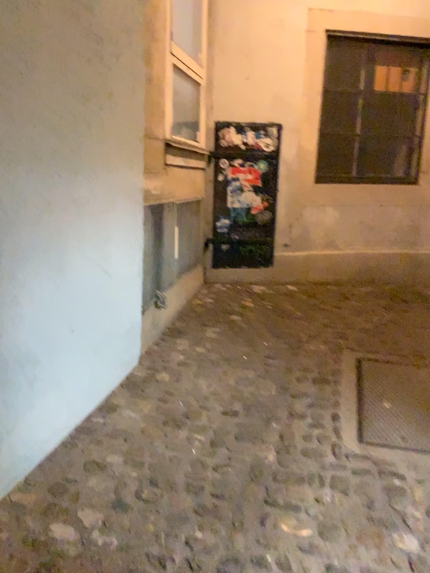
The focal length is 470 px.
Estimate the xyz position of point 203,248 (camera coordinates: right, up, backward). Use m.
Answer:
(-0.09, 0.27, -4.08)

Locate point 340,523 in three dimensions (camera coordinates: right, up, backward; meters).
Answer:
(0.44, -0.85, -1.66)

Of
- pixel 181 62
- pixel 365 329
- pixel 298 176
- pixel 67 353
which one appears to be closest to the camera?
pixel 67 353

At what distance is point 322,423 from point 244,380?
0.55m

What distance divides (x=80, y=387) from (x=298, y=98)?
10.2 ft

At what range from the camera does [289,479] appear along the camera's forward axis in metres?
1.89

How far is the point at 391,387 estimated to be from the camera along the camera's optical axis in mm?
2584

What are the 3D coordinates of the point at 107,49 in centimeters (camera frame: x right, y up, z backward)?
(-46, 99, -203)

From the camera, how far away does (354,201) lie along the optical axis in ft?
14.3

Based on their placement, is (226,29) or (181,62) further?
(226,29)

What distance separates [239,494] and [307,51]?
354 cm

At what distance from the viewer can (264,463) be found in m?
1.98

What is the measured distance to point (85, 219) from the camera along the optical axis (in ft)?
6.62

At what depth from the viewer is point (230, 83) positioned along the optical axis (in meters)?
3.94

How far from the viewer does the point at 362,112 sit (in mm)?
4320

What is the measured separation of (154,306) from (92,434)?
98 centimetres

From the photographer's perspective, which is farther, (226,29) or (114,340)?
(226,29)

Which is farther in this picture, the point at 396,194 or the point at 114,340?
the point at 396,194

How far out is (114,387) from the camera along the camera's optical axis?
2416 mm

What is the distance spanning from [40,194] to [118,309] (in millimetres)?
820

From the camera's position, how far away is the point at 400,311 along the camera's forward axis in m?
3.90

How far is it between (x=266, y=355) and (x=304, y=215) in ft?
5.72

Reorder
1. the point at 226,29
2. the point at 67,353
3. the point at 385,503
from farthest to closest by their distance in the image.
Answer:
the point at 226,29 → the point at 67,353 → the point at 385,503
